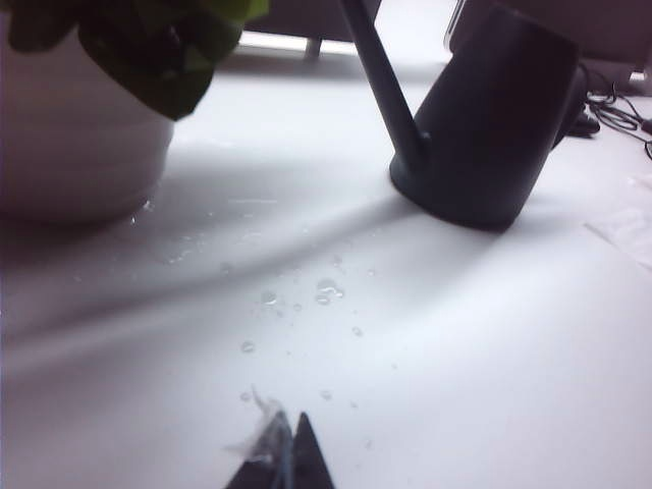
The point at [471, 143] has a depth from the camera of 39.9 cm.
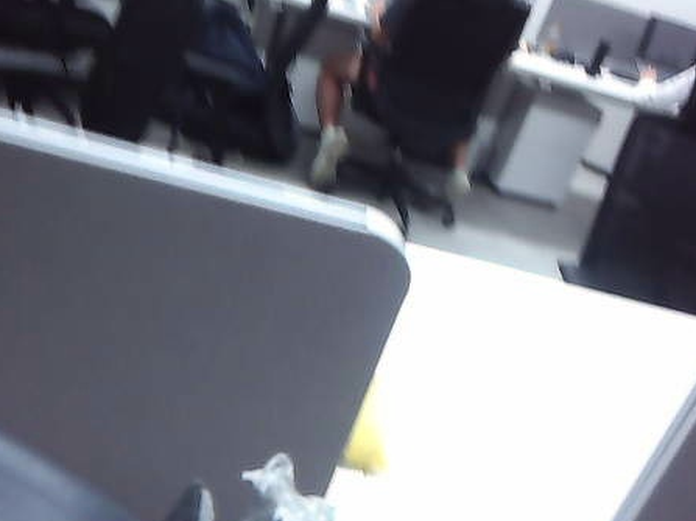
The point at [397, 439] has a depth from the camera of 77.0 cm.
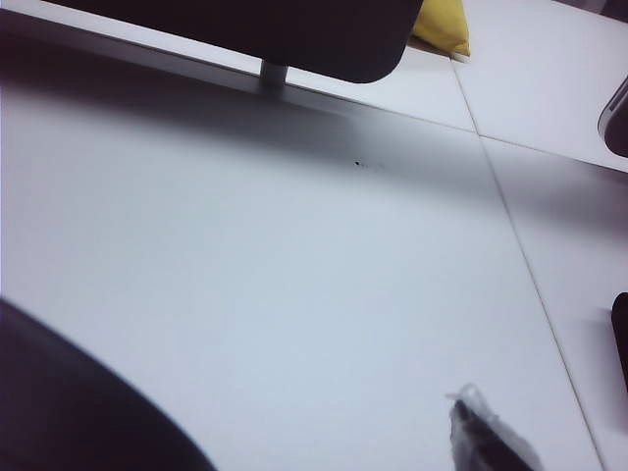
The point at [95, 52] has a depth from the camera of 37.3 cm.
